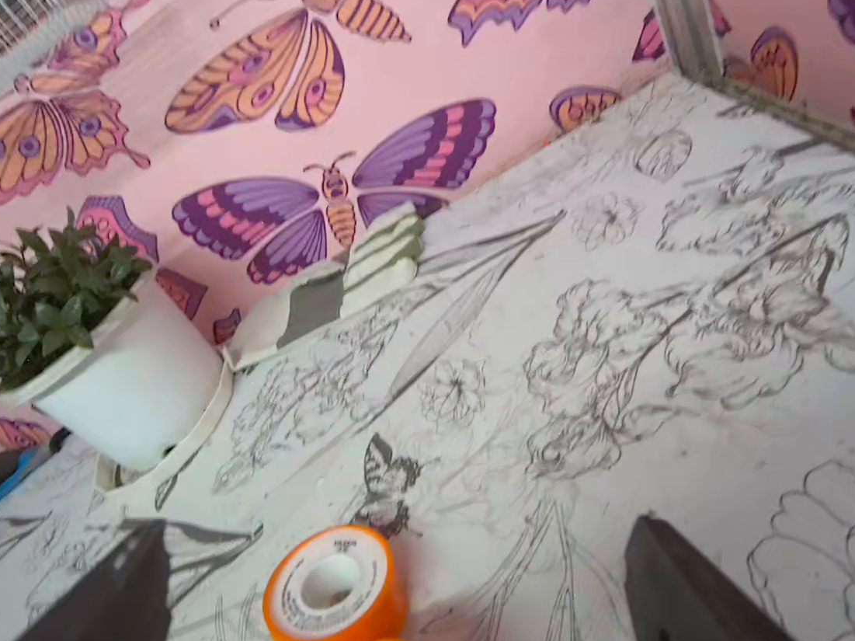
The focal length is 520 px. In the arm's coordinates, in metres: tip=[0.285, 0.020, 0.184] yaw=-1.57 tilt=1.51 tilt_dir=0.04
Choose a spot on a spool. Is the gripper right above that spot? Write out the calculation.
Spool: at (361, 602)
Spot straight below the gripper: below the image
Error right in the image ≈ -0.108 m
Error up in the image ≈ 0.085 m
Image right, in the arm's axes = (cos(yaw), sin(yaw)) = (cos(-1.57), sin(-1.57)) = (0.001, -1.000)
Image up, in the arm's axes = (-sin(yaw), cos(yaw)) = (1.000, 0.001)
Move = error right * image right + error up * image up = -0.108 * (0.001, -1.000) + 0.085 * (1.000, 0.001) = (0.085, 0.108) m
Goal = tip + move = (0.285, 0.020) + (0.085, 0.108) = (0.370, 0.128) m
Distance to move = sqrt(0.085^2 + 0.108^2) = 0.137 m
Lined up (within 0.02 m)? 0.137 >= 0.02, so no
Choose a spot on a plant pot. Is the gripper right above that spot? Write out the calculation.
Plant pot: at (128, 391)
Spot straight below the gripper: below the image
Error right in the image ≈ -0.335 m
Error up in the image ≈ 0.287 m
Image right, in the arm's axes = (cos(yaw), sin(yaw)) = (cos(-1.57), sin(-1.57)) = (0.001, -1.000)
Image up, in the arm's axes = (-sin(yaw), cos(yaw)) = (1.000, 0.001)
Move = error right * image right + error up * image up = -0.335 * (0.001, -1.000) + 0.287 * (1.000, 0.001) = (0.287, 0.335) m
Goal = tip + move = (0.285, 0.020) + (0.287, 0.335) = (0.572, 0.355) m
Distance to move = sqrt(0.287^2 + 0.335^2) = 0.441 m
Lined up (within 0.02 m)? 0.441 >= 0.02, so no
